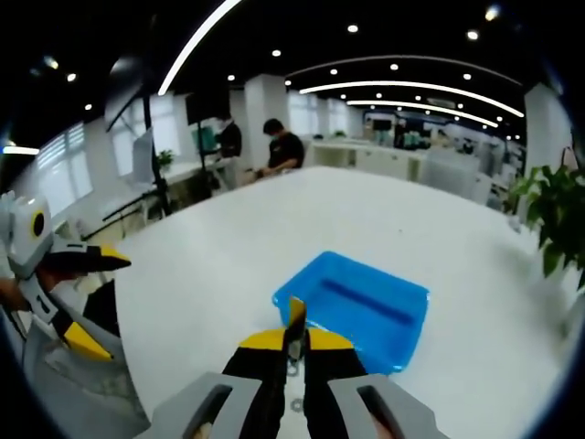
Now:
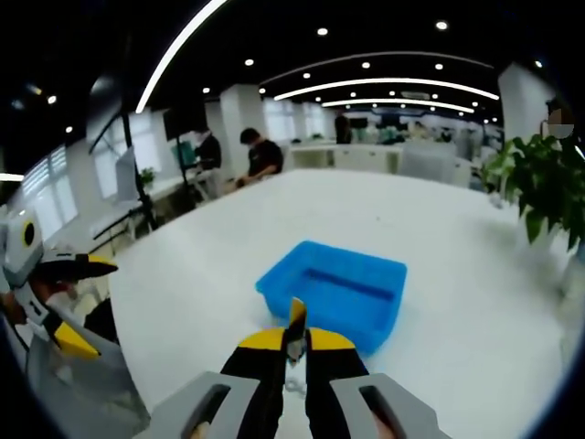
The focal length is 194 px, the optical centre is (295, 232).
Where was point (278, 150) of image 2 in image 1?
[300, 144]
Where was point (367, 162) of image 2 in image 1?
[389, 166]
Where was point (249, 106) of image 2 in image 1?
[274, 97]
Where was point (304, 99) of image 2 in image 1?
[330, 95]
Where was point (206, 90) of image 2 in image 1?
[231, 77]
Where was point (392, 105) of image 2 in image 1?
[417, 110]
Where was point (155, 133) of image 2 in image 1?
[177, 117]
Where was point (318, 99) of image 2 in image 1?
[343, 96]
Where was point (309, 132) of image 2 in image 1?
[332, 128]
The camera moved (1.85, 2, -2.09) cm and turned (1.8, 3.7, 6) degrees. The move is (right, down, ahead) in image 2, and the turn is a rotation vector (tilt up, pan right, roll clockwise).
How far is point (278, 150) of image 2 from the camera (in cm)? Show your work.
In image 1: (300, 144)
Lens distortion: too large to triangulate
Depth by eye ≈ 206.1 cm
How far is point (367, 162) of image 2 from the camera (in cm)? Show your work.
In image 1: (389, 166)
Lens distortion: too large to triangulate
Depth by eye ≈ 232.5 cm
